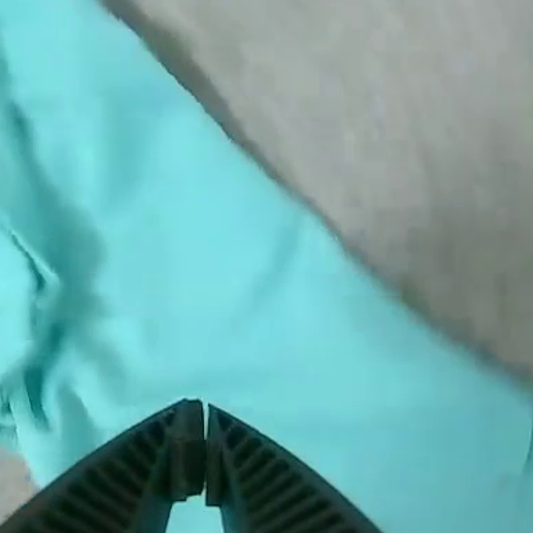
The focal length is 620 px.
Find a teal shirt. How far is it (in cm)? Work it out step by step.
Pixel: (204, 292)
Opposite edges: (1, 443), (253, 162)
Size in pixels = sqrt((253 - 1)**2 + (443 - 162)**2) = 377 px
True size ~ 13.6 cm
Depth = focal length * true size / size in pixels = 620 * 13.6 / 377 = 22.4 cm
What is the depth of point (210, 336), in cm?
22.6
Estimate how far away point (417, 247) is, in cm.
22.5
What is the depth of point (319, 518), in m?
0.096
